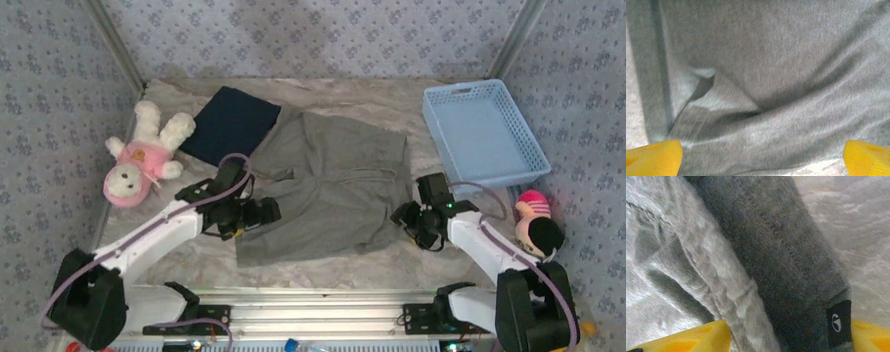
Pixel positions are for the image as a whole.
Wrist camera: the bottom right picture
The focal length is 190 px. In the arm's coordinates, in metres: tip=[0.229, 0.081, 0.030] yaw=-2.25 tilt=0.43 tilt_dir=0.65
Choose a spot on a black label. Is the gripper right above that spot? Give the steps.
Black label: at (838, 317)
Where the gripper would land: (791, 314)
Gap right in the picture ≈ 0.025 m
Gap up in the picture ≈ 0.006 m
Picture right, in the arm's axes = (cos(yaw), sin(yaw)) = (cos(-2.25), sin(-2.25)) = (-0.628, -0.778)
Picture up, in the arm's axes = (-sin(yaw), cos(yaw)) = (0.778, -0.628)
Move = gap right × picture right + gap up × picture up = 0.025 × (-0.628, -0.778) + 0.006 × (0.778, -0.628) = (-0.011, -0.023) m
New position = tip + move = (0.229, 0.081) + (-0.011, -0.023) = (0.218, 0.058) m
Length of the move = √((-0.011)² + (-0.023)²) = 0.025 m
Lined up (within 0.02 m)? 0.025 ≥ 0.02, so no
